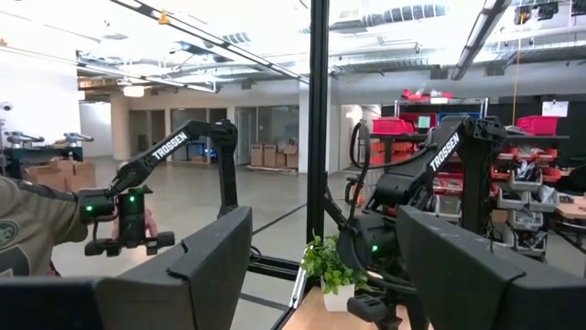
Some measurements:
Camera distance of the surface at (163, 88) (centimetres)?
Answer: Approximately 561.8 centimetres
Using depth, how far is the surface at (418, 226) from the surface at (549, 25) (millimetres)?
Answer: Approximately 5097 millimetres
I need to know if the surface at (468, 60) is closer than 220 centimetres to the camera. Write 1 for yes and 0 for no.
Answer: 0
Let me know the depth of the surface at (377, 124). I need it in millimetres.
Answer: Approximately 2669 millimetres
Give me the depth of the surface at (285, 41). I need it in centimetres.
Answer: Approximately 443.2 centimetres
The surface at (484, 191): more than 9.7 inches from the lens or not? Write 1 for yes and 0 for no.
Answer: 1
